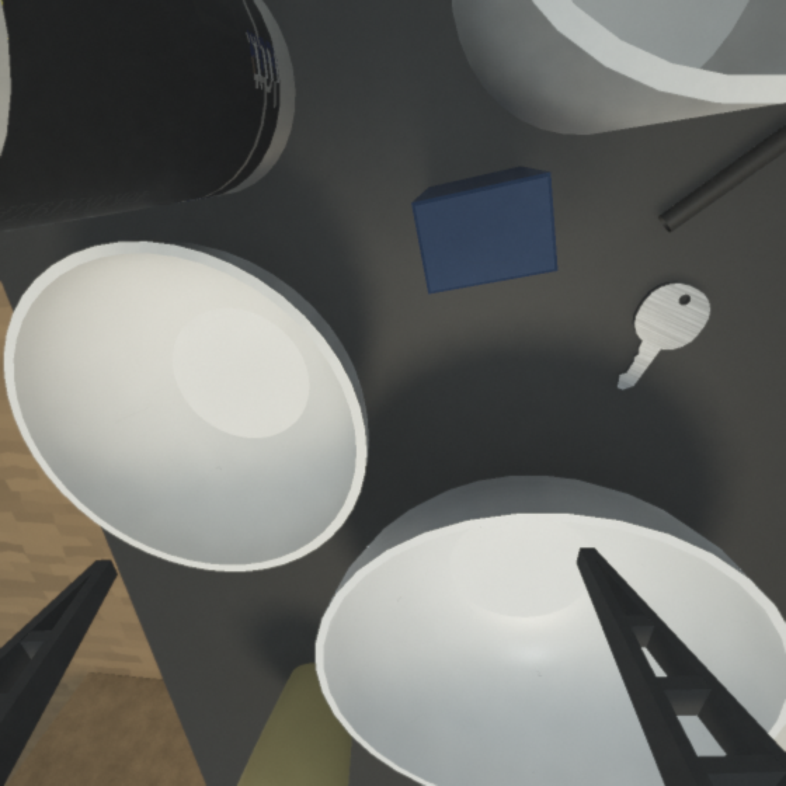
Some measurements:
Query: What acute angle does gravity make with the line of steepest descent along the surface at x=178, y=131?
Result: around 0°
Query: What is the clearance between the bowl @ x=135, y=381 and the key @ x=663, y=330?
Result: around 9.9cm
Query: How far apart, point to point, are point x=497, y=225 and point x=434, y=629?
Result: around 20.9cm
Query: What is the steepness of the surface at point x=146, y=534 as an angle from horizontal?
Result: around 85°
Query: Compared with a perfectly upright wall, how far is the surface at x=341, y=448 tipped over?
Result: around 34°
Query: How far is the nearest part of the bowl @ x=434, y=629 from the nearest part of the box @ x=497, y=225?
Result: around 7.0cm
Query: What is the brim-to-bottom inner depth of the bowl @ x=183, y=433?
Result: around 4.7cm
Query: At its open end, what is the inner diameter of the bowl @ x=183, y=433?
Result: around 11.9cm
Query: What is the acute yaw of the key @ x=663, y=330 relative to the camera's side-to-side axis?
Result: around 68°
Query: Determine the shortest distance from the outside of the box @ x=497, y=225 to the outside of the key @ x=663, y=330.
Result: around 4.9cm
